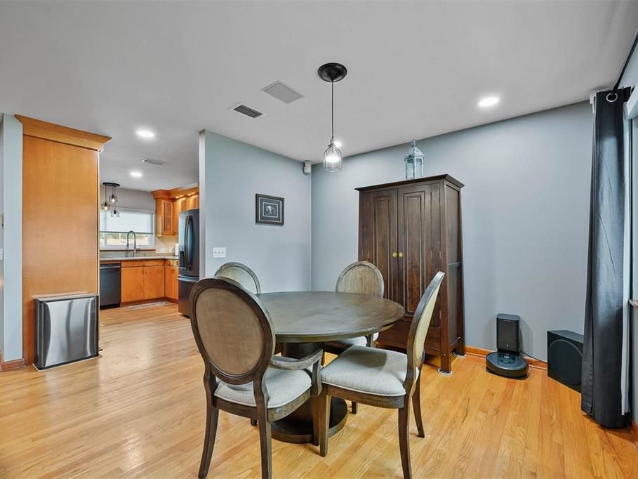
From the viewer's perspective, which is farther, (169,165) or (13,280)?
(169,165)

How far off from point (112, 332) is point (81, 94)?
9.75 feet

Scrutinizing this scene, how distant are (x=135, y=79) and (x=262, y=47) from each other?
105cm

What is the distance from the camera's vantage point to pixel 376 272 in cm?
265

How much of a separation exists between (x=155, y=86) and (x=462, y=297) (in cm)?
336

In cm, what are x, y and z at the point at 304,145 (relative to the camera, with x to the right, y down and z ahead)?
(-18, -116, 378)

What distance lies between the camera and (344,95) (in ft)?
8.20

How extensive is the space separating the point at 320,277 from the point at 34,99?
347 centimetres

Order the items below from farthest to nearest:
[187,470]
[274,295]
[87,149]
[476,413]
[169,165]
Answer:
1. [169,165]
2. [87,149]
3. [274,295]
4. [476,413]
5. [187,470]

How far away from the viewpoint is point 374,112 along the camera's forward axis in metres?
2.82

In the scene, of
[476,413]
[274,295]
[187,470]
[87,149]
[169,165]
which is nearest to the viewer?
[187,470]

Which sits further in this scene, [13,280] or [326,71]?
[13,280]

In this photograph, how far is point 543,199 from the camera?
8.99 ft

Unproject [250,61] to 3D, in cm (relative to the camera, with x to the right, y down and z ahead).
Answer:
(-45, -118, 205)

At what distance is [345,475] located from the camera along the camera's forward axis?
150 cm

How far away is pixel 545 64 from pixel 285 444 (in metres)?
2.94

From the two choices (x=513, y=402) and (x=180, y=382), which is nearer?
(x=513, y=402)

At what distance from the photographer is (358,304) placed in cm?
208

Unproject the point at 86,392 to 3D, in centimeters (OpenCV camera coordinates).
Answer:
(-180, 119, 242)

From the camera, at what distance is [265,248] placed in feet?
13.0

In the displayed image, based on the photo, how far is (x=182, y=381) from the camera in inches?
103

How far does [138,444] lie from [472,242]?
3.18 meters

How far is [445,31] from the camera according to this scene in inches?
68.5
